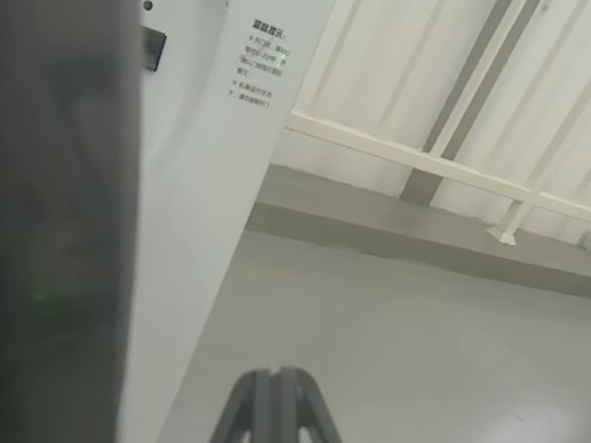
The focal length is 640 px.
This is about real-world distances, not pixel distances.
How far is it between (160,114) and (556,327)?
4.406 feet

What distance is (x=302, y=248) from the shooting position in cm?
135.6

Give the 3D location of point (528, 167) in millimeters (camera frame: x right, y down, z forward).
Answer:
(559, -126, 1569)

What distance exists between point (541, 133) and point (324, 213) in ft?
1.826

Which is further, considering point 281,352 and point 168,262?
point 281,352

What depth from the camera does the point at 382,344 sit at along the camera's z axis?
113.5cm

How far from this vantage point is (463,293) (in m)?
1.459

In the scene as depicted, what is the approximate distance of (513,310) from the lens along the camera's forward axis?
4.859 ft

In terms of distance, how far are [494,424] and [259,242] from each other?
563 mm

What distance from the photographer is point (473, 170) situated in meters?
1.519

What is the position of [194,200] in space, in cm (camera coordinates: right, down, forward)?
(-6.2, -1.2, 40.4)

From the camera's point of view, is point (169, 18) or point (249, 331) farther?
point (249, 331)

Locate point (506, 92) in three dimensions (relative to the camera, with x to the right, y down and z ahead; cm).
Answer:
(46.2, -28.0, 144.3)

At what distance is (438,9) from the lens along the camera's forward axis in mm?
1317

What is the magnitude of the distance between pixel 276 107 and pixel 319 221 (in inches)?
39.89

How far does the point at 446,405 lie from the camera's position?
40.89 inches

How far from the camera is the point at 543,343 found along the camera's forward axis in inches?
54.50

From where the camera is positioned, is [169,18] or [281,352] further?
[281,352]

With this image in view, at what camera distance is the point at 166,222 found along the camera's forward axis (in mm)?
403

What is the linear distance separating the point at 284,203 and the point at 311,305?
284 millimetres

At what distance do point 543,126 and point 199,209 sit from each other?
1292mm
